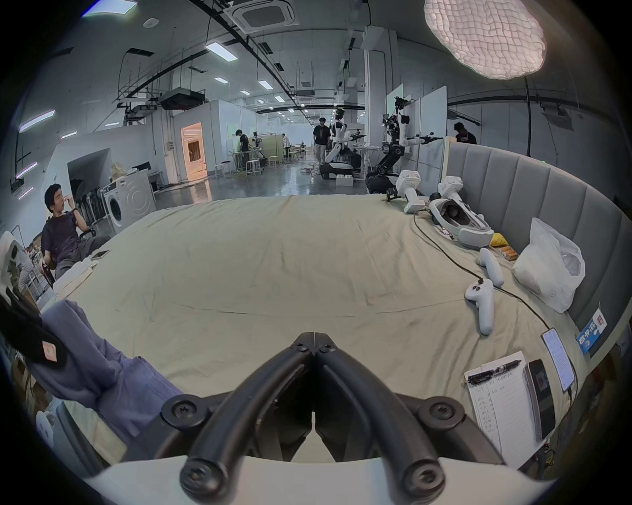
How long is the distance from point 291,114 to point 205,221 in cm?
688.7

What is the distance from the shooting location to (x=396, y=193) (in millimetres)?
816

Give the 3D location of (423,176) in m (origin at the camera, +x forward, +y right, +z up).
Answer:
(2.611, 1.788, 1.271)

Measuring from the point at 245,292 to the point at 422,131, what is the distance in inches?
134.98

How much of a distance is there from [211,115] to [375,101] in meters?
5.517

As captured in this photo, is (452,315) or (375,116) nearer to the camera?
(452,315)

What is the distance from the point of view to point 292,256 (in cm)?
44.8

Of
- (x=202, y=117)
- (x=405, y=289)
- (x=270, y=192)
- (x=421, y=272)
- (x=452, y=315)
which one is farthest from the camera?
(x=202, y=117)

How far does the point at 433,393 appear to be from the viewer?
16.8 cm

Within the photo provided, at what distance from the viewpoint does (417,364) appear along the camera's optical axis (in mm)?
210

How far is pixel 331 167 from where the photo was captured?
3568 millimetres

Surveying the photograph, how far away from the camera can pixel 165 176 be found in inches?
201.06

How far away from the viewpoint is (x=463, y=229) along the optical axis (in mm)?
458

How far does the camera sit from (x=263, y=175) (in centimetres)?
481.1

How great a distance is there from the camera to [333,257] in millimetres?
442

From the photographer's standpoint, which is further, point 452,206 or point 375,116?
point 375,116

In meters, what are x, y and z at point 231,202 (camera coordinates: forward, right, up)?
(0.906, -0.447, 0.266)

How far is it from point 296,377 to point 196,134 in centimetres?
816.0

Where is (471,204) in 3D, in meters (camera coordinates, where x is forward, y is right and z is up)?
(0.657, 0.727, 0.229)

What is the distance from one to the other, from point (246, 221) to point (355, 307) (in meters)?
0.528

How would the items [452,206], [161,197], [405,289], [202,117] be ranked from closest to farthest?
[405,289]
[452,206]
[161,197]
[202,117]

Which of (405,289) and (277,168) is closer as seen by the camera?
(405,289)

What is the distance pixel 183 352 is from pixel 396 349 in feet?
1.077
